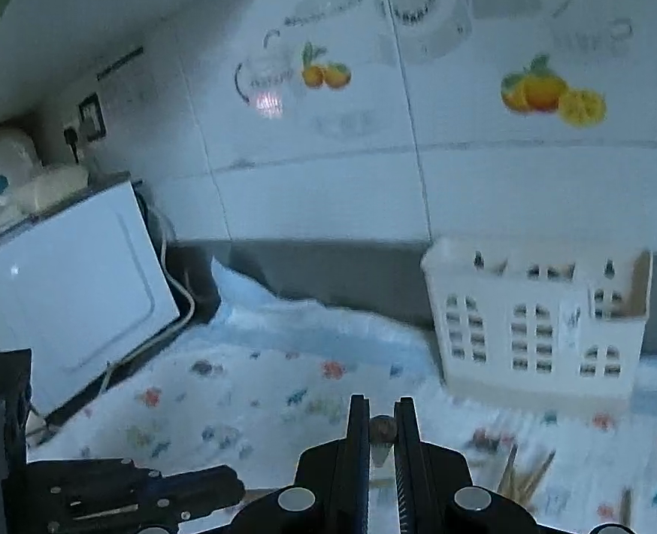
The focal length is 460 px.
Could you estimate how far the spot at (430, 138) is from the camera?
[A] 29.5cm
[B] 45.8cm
[B]
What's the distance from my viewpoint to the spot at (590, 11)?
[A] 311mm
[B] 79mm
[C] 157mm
[A]
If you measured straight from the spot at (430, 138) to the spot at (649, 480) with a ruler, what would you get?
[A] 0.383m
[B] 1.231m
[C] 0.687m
[A]
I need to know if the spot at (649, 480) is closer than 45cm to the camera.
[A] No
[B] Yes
[B]
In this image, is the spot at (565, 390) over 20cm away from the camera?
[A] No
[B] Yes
[B]
